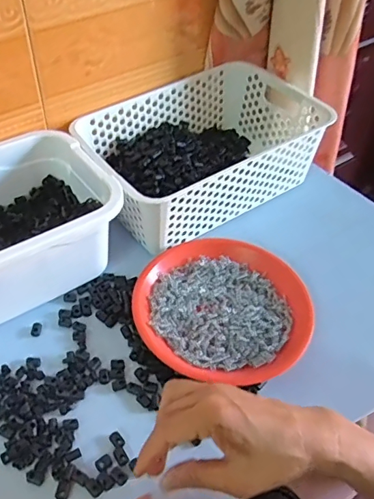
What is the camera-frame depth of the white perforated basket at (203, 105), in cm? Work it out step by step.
Edge pixels: (124, 199), (336, 114)
Actual size parallel to the image plane ≈ 32.2 cm
Apparent size = √((336 − 124)² + (199 − 114)²) = 228 px
Focal length ≈ 460 px
Distance from the camera = focal length × actual size ÷ apparent size = 460 × 32.2 ÷ 228 = 65.0 cm
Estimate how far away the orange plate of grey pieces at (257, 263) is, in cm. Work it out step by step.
Edge pixels: (131, 314), (315, 315)
Actual size parallel to the image plane ≈ 21.1 cm
Apparent size = √((315 − 131)² + (315 − 314)²) = 184 px
Distance from the camera = focal length × actual size ÷ apparent size = 460 × 21.1 ÷ 184 = 52.8 cm
